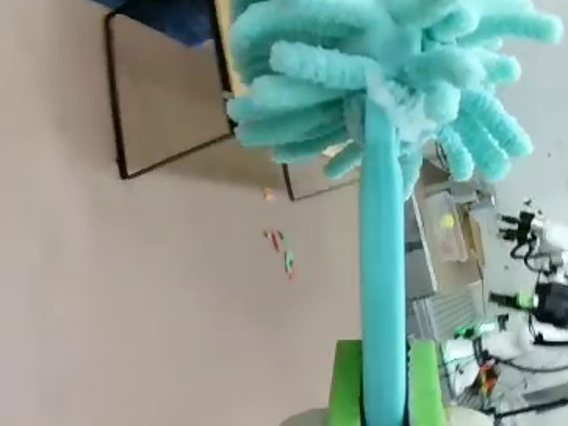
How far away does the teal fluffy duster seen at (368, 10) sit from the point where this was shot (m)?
0.117 m
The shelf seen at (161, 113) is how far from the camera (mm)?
693 mm
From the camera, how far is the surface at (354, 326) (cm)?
102.4 cm
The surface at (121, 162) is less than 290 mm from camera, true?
no
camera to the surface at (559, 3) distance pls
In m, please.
3.012 m
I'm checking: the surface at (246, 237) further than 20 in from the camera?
yes
